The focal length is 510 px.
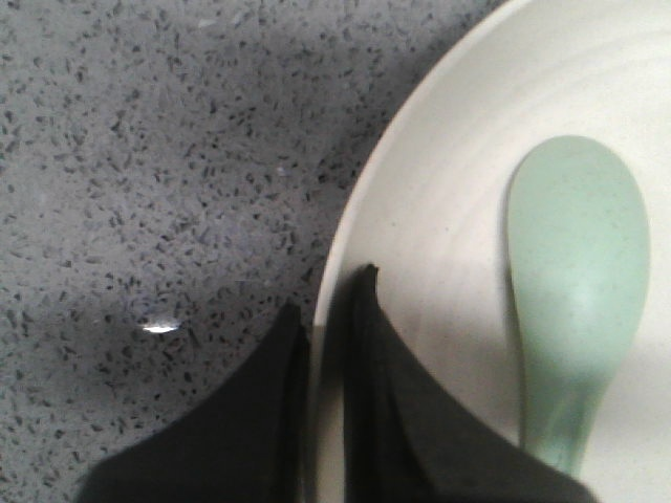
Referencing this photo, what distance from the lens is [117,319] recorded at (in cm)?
13.9

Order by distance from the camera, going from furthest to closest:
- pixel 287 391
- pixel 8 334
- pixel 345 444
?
pixel 8 334 → pixel 345 444 → pixel 287 391

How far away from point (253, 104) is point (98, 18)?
0.158 ft

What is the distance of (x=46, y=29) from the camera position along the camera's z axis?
142 millimetres

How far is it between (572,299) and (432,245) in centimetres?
4.2

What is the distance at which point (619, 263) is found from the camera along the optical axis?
146mm

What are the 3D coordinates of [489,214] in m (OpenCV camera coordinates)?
(0.043, -0.004, 0.145)

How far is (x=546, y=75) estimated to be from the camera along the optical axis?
0.14m

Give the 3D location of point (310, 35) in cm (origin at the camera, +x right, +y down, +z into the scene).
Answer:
(-0.7, -5.4, 14.4)

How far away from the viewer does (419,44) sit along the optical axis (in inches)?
5.70

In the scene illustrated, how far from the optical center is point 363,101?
5.65 inches

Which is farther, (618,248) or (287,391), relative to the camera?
(618,248)

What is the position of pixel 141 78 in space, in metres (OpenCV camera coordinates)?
(-0.054, -0.041, 0.142)

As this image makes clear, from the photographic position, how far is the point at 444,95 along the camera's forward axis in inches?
5.15

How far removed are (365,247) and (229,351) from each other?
4.8cm

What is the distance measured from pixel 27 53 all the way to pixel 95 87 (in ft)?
0.07

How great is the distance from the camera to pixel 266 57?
5.64 inches

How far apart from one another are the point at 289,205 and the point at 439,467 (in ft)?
0.30

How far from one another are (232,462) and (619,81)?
141 millimetres

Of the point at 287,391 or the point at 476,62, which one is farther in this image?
the point at 476,62

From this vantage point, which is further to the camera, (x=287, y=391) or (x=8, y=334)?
(x=8, y=334)

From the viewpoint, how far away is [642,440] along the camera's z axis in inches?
5.83

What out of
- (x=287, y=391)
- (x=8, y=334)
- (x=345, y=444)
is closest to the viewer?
(x=287, y=391)
